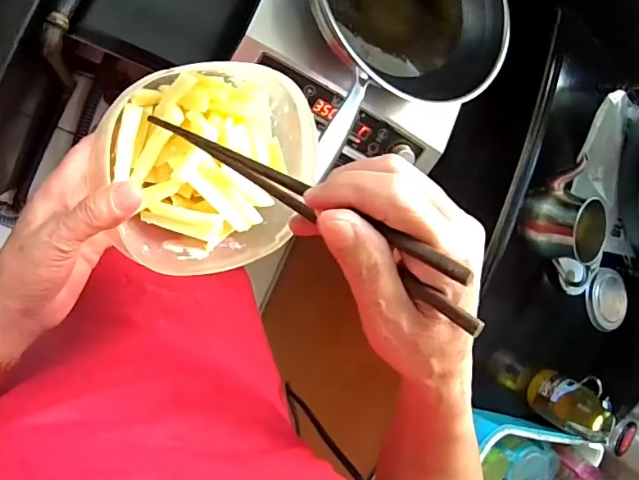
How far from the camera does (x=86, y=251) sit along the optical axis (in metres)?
0.34

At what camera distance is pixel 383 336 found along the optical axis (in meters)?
0.24

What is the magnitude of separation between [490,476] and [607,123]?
65.1 centimetres

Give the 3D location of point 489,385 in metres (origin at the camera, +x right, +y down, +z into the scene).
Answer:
(0.358, 0.288, 0.965)

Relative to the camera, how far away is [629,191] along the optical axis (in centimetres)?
85.1

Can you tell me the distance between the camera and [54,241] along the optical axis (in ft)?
0.89

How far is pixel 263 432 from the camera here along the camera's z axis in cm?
32.1

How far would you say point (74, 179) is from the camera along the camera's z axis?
1.010ft

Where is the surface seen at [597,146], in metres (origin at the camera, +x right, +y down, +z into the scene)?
(0.533, -0.169, 0.835)

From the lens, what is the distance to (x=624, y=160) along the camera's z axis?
83.5cm

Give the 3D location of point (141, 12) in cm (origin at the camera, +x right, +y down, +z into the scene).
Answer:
(-59.2, -80.5, 156.1)

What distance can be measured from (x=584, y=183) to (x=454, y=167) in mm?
271

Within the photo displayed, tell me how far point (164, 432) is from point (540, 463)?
777 millimetres

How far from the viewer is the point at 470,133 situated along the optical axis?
3.229 ft

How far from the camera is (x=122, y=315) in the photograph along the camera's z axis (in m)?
0.39
